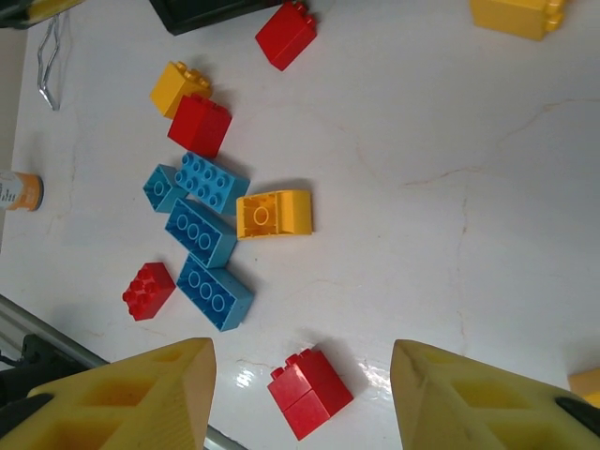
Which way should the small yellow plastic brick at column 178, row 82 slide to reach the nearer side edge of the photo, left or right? Left.
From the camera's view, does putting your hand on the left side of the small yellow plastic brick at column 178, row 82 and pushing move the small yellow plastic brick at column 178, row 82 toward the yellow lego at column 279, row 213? Yes.
